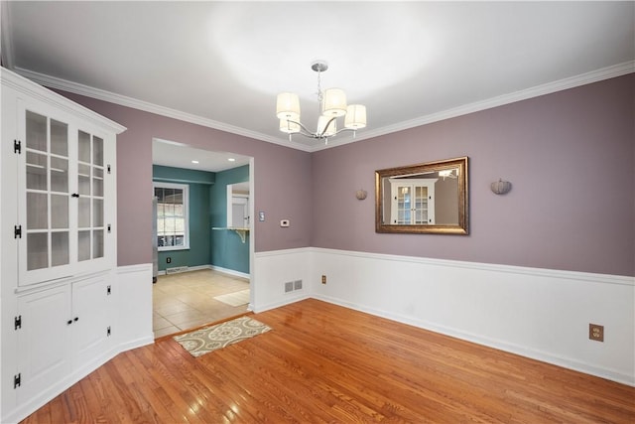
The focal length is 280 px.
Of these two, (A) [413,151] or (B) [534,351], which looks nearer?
(B) [534,351]

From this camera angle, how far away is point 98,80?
8.57 feet

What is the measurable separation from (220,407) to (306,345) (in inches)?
46.2

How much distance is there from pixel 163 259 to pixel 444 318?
6.29 metres

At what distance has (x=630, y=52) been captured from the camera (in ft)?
7.25

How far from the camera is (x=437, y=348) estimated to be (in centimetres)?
304

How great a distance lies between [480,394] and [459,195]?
1.99 meters

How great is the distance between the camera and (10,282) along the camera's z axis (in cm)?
192

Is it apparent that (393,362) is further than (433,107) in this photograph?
No

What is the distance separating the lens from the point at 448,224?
11.1 ft

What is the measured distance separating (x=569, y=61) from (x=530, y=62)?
0.31 metres

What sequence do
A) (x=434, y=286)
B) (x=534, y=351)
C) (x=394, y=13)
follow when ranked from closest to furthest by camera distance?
(x=394, y=13) < (x=534, y=351) < (x=434, y=286)

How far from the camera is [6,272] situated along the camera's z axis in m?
1.90

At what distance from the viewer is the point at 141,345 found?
120 inches

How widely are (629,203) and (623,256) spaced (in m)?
0.46

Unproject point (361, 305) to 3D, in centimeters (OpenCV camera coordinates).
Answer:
(65, 138, 421)

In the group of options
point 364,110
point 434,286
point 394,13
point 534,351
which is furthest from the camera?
point 434,286

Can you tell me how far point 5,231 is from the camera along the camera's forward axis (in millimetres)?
1873

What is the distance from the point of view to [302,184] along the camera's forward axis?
192 inches

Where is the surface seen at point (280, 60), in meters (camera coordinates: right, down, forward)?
(-0.30, -1.21, 2.27)

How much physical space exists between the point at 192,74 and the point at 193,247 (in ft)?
18.8

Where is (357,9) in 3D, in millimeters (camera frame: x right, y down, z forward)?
(246, -1237, 1737)

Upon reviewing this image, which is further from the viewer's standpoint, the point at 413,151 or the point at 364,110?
the point at 413,151
